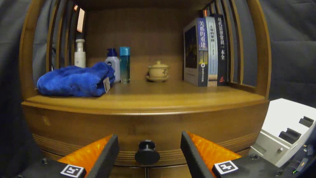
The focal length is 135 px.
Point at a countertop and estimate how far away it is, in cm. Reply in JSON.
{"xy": [165, 95], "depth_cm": 30.0}
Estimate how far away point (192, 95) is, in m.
0.29
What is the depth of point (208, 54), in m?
0.38
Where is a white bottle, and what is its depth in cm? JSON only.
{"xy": [80, 53], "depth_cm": 45.6}
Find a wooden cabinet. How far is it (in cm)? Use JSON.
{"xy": [144, 121], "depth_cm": 21.8}
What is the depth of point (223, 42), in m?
0.38
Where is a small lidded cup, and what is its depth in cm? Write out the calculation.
Position in the image: (159, 71)
Edges: (147, 71), (168, 71)
Size in the image = 168 - 147 = 21 px
Real size ≈ 7.5 cm
Depth = focal length · real size / size in the image = 135 · 7.5 / 21 = 48.2 cm
